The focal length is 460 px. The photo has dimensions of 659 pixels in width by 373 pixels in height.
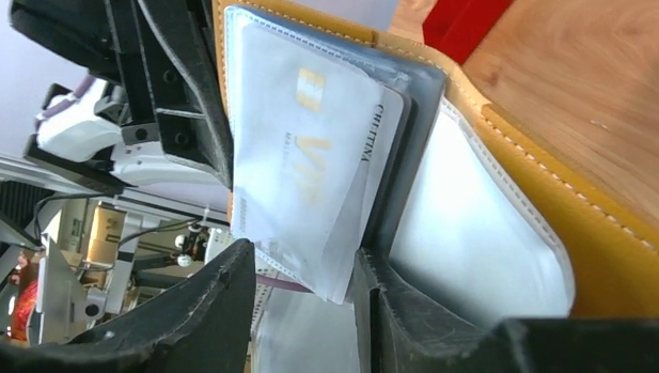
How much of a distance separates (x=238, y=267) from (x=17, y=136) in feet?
2.662

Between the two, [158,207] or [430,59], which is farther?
[158,207]

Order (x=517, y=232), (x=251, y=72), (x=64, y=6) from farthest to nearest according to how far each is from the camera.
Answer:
(x=64, y=6)
(x=251, y=72)
(x=517, y=232)

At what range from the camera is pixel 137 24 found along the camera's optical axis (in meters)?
0.211

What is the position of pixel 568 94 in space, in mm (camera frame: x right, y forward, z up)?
(156, 302, 60)

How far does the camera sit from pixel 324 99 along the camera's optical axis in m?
0.122

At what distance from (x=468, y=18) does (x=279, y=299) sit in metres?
0.629

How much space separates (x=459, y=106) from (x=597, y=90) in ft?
0.732

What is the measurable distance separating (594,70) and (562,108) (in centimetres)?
2.9

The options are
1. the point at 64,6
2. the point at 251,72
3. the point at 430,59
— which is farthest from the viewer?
the point at 64,6

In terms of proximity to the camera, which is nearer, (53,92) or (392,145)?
(392,145)

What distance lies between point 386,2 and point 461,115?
683 millimetres

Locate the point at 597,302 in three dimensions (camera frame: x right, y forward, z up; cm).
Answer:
(5.2, 8.9, -2.3)

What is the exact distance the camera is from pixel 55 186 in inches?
30.67

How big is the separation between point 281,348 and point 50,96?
517mm

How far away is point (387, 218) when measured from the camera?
0.130m

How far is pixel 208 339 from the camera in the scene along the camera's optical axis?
8.5 centimetres

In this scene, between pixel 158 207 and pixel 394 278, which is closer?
pixel 394 278

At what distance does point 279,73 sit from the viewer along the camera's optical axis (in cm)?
12.8

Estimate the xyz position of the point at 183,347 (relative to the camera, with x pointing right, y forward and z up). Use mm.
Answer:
(-23, 70, -25)

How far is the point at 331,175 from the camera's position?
13.2 cm

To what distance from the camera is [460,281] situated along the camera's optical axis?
105mm

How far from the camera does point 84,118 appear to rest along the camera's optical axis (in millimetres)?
420
